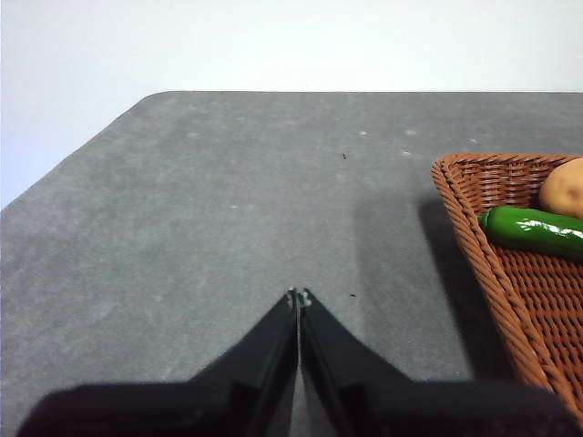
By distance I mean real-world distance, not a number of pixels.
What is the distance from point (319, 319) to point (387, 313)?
0.194 m

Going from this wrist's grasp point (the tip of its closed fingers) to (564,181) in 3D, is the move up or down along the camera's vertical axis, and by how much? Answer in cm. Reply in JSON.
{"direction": "up", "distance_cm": 5.6}

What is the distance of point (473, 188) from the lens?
0.363m

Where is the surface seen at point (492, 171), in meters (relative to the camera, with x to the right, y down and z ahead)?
(0.168, -0.041, 0.360)

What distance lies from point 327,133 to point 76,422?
0.548m

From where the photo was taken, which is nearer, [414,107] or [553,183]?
[553,183]

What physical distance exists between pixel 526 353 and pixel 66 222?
15.04 inches

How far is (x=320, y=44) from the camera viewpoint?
702 millimetres

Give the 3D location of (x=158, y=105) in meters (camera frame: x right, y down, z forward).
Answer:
(-0.233, -0.191, 0.695)

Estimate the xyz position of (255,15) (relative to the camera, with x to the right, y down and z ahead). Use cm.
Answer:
(-7.0, -33.6, 68.2)

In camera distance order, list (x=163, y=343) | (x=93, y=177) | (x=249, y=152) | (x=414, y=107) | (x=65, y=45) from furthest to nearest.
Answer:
(x=65, y=45)
(x=414, y=107)
(x=249, y=152)
(x=93, y=177)
(x=163, y=343)

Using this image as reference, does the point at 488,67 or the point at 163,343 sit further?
the point at 488,67

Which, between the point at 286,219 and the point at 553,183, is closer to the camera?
the point at 553,183

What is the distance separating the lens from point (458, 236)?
0.878 ft

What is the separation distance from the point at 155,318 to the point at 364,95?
565 millimetres

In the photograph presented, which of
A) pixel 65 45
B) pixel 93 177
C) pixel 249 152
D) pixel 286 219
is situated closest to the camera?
pixel 286 219

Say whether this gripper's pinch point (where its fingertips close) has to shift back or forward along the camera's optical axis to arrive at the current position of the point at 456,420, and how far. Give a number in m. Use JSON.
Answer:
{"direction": "back", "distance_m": 0.081}

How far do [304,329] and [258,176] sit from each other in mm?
370

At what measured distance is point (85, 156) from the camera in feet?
1.692

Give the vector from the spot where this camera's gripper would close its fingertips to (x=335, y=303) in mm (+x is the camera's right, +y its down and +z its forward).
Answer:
(27, 34, 165)

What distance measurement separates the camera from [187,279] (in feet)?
1.053

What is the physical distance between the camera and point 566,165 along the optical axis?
0.329 meters

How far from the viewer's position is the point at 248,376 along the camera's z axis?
0.080 meters

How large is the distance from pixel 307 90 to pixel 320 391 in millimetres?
707

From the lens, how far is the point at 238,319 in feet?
0.937

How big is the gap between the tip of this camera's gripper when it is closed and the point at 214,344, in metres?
0.155

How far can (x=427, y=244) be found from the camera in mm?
356
